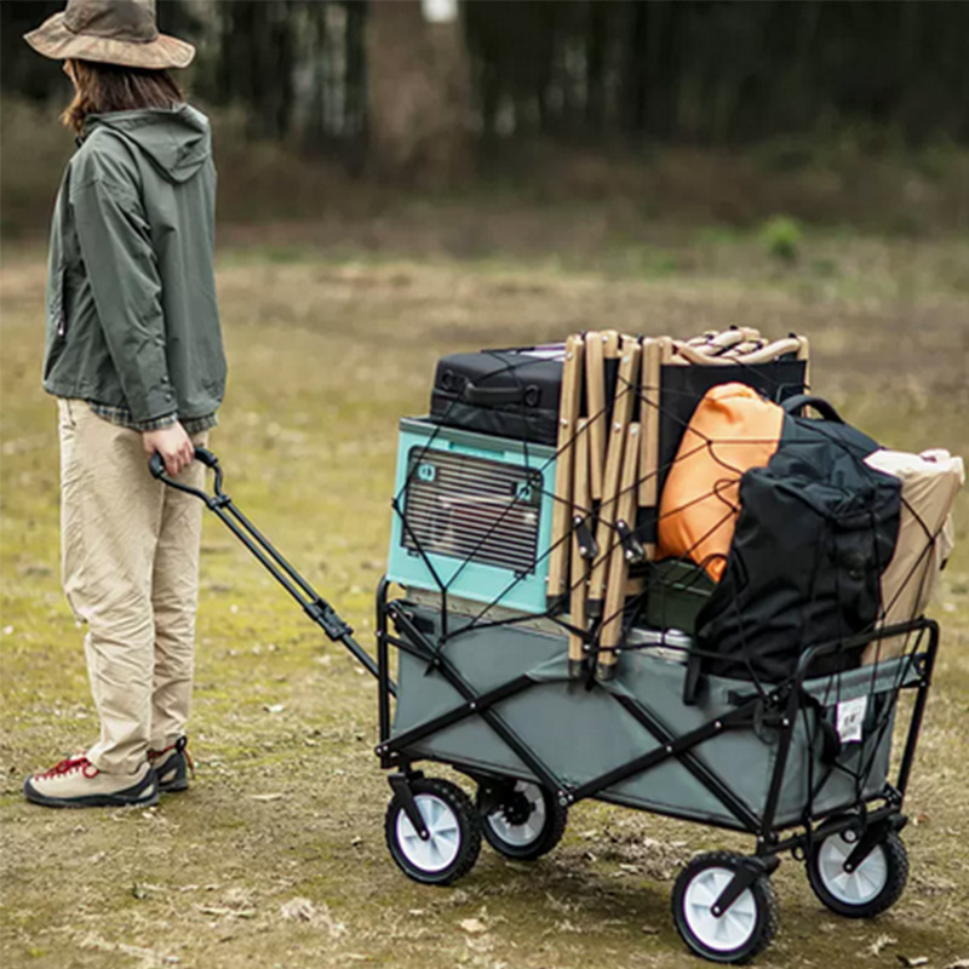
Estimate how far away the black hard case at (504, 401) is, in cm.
802.9
